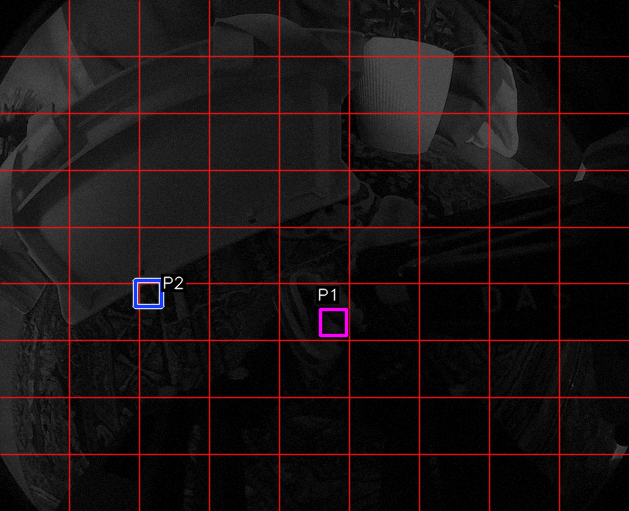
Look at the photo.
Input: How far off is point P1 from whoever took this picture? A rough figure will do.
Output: 0.12 m
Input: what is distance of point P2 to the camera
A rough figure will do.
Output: 0.15 m
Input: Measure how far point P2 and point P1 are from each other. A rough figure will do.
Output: 0.14 m
